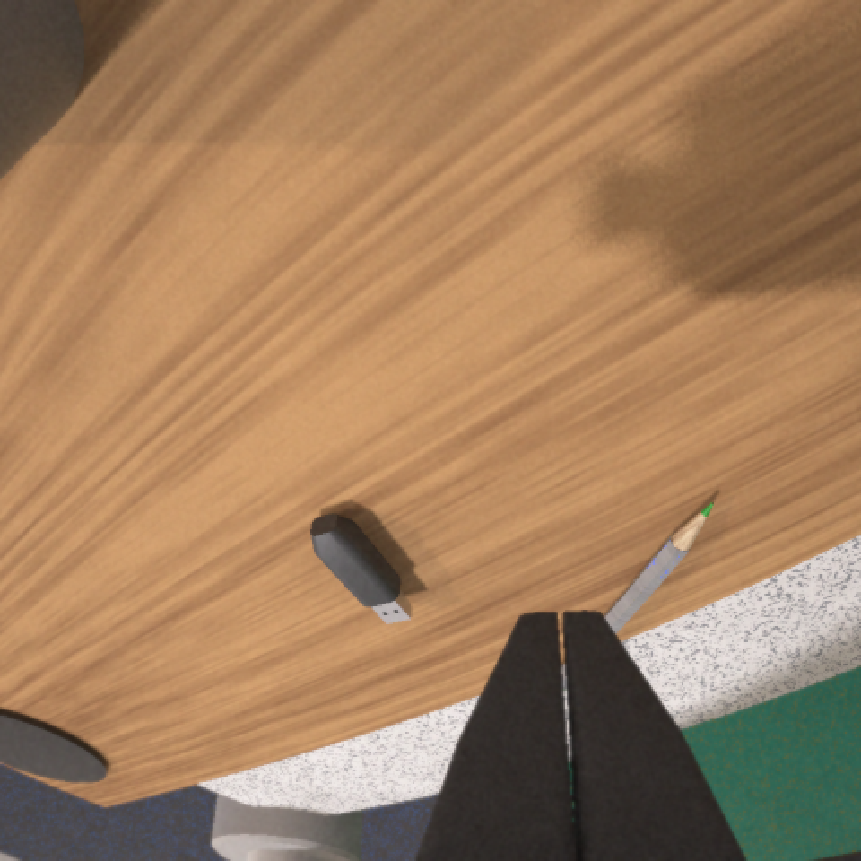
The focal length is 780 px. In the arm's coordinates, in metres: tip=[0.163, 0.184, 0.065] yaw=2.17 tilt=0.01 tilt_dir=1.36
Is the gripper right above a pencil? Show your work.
Pencil: at (653, 573)
Going straight down, the gripper lands at: (537, 373)
Gap right in the picture ≈ 0.034 m
Gap up in the picture ≈ -0.071 m
Picture right, in the arm's axes = (cos(yaw), sin(yaw)) = (cos(2.17), sin(2.17)) = (-0.564, 0.826)
Picture up, in the arm's axes = (-sin(yaw), cos(yaw)) = (-0.826, -0.564)
Move = gap right * picture right + gap up * picture up = 0.034 * (-0.564, 0.826) + (-0.071) * (-0.826, -0.564) = (0.039, 0.068) m
New position = tip + move = (0.163, 0.184) + (0.039, 0.068) = (0.202, 0.252) m
Distance to move = sqrt(0.039^2 + 0.068^2) = 0.078 m
Lined up (within 0.02 m)? 0.078 >= 0.02, so no
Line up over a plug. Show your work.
Plug: at (359, 567)
Going straight down, the gripper lands at: (537, 373)
Gap right in the picture ≈ -0.046 m
Gap up in the picture ≈ -0.057 m
Picture right, in the arm's axes = (cos(yaw), sin(yaw)) = (cos(2.17), sin(2.17)) = (-0.564, 0.826)
Picture up, in the arm's axes = (-sin(yaw), cos(yaw)) = (-0.826, -0.564)
Move = gap right * picture right + gap up * picture up = -0.046 * (-0.564, 0.826) + (-0.057) * (-0.826, -0.564) = (0.073, -0.006) m
New position = tip + move = (0.163, 0.184) + (0.073, -0.006) = (0.236, 0.178) m
Distance to move = sqrt(0.073^2 + (-0.006)^2) = 0.073 m
Lined up before the move (within 0.02 m)? 0.073 >= 0.02, so no
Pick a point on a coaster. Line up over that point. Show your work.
Coaster: at (26, 743)
Going straight down, the gripper lands at: (537, 373)
Gap right in the picture ≈ -0.254 m
Gap up in the picture ≈ -0.232 m
Picture right, in the arm's axes = (cos(yaw), sin(yaw)) = (cos(2.17), sin(2.17)) = (-0.564, 0.826)
Picture up, in the arm's axes = (-sin(yaw), cos(yaw)) = (-0.826, -0.564)
Move = gap right * picture right + gap up * picture up = -0.254 * (-0.564, 0.826) + (-0.232) * (-0.826, -0.564) = (0.335, -0.079) m
New position = tip + move = (0.163, 0.184) + (0.335, -0.079) = (0.498, 0.105) m
Distance to move = sqrt(0.335^2 + (-0.079)^2) = 0.344 m
Lined up before the move (within 0.02 m)? 0.344 >= 0.02, so no
